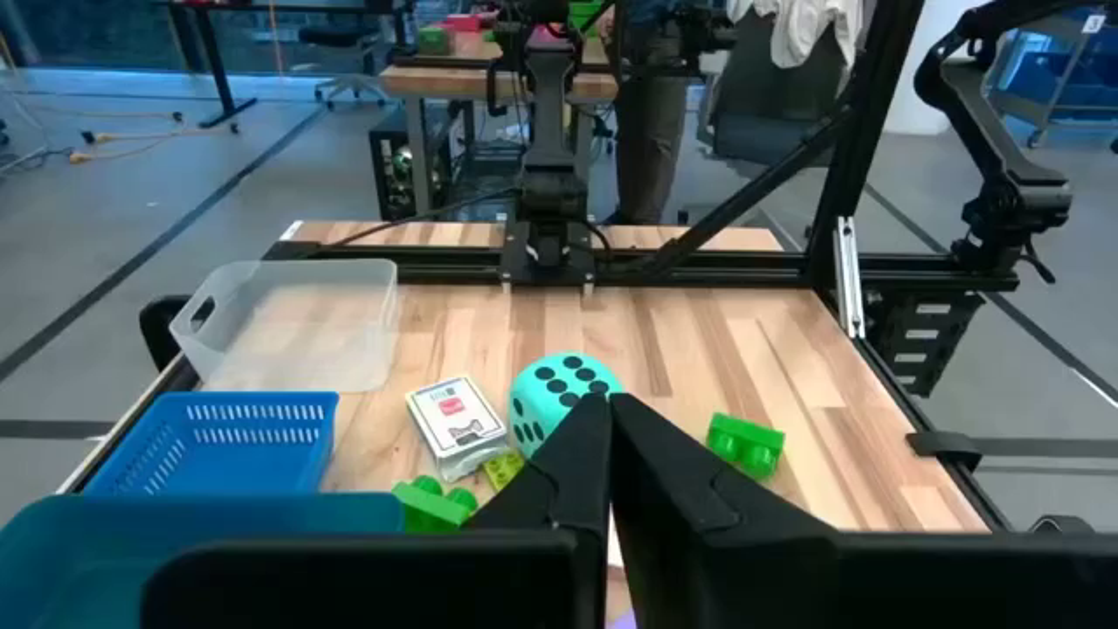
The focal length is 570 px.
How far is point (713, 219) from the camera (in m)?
0.71
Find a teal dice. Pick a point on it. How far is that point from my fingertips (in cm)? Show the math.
Where the fingertips would meet: at (615, 418), depth ≈ 11.0 cm
Teal dice: at (565, 376), depth ≈ 47.9 cm
Forward = object depth − fingertip depth = 47.9 − 11.0 = 36.9 cm
Right of the fingertips ≈ -0.8 cm
Down from the fingertips ≈ 2.9 cm
Total distance = √(forward² + right² + down²) = √(36.9² + (-0.8)² + 2.9²) = 37.0 cm
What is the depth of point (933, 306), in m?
0.77
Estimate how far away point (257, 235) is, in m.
2.65
